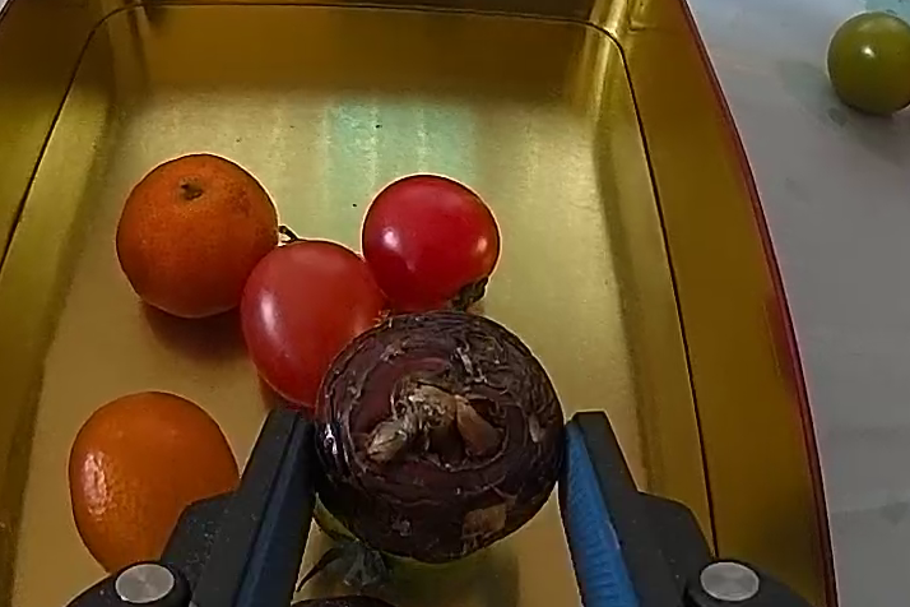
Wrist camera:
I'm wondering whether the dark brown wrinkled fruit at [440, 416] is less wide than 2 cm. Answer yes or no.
No.
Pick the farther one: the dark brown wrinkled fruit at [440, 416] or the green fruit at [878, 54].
The green fruit.
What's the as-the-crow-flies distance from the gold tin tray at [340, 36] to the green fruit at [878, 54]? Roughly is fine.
18 cm.
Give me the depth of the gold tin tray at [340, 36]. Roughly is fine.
24 cm.
